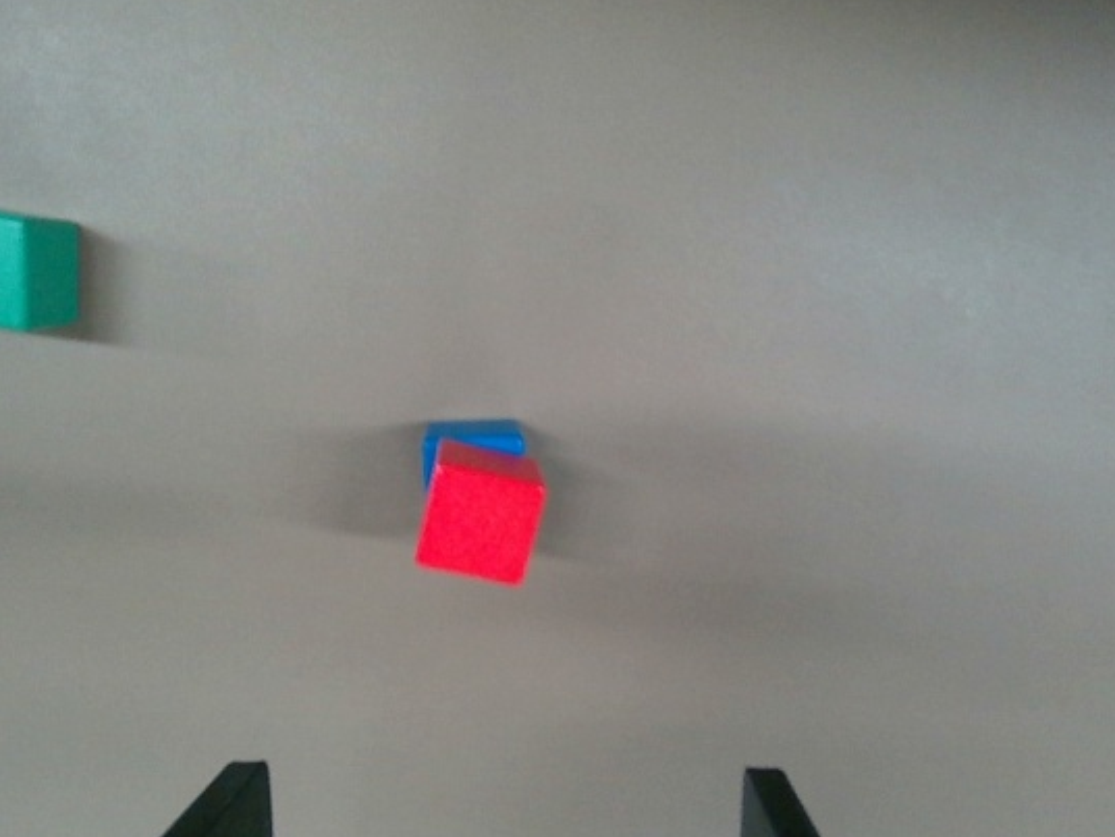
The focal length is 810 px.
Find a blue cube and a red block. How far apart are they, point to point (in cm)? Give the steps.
Blue cube: pixel (472, 439), depth ≈ 40.4 cm
Red block: pixel (480, 514), depth ≈ 35.9 cm
Gap across the image ≈ 3.8 cm
Depth gap = 40.4 - 35.9 = 4.5 cm
Straight-line distance = sqrt(gap across the image^2 + depth gap^2) = sqrt(3.8^2 + 4.5^2) = 5.9 cm
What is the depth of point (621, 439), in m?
0.453
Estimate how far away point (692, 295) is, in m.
0.436
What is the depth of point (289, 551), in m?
0.448
